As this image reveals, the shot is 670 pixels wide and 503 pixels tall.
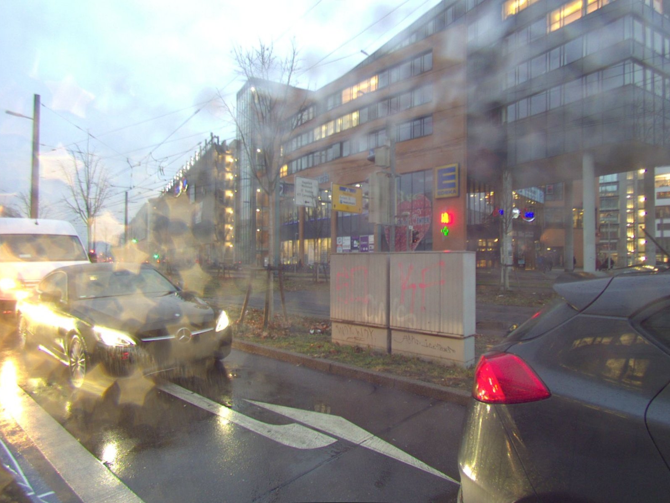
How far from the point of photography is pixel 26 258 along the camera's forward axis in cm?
964

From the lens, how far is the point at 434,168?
40.3m

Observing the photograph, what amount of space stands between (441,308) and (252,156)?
15.0 ft

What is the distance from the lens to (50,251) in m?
11.1

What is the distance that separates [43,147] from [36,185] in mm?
2017

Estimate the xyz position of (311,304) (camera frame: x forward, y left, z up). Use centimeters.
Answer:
(1569, 88, -195)

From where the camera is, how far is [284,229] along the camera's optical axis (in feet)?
205

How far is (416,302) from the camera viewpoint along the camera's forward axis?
5666mm

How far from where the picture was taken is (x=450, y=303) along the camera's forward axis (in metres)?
5.31

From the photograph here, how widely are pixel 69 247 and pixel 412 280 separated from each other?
1014 cm

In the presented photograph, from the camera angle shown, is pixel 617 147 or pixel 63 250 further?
pixel 617 147

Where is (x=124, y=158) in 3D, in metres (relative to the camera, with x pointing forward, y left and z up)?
(24.94, 12.43, 5.33)

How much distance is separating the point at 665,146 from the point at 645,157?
2594 millimetres

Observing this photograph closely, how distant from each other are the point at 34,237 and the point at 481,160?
3808 centimetres

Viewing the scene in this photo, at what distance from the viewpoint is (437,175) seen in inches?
1577

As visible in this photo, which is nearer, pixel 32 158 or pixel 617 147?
pixel 32 158

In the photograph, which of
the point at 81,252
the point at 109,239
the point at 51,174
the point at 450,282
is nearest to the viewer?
the point at 450,282

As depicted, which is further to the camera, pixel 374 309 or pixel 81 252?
pixel 81 252

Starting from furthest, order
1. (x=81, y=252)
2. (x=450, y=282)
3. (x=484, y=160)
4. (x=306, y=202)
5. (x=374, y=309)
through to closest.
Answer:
(x=484, y=160), (x=306, y=202), (x=81, y=252), (x=374, y=309), (x=450, y=282)

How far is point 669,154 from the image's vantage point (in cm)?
3311

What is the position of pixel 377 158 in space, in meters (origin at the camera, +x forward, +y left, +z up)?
(9.19, -0.94, 1.99)

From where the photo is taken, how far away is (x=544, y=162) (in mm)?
36018

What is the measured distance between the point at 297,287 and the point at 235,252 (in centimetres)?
4841
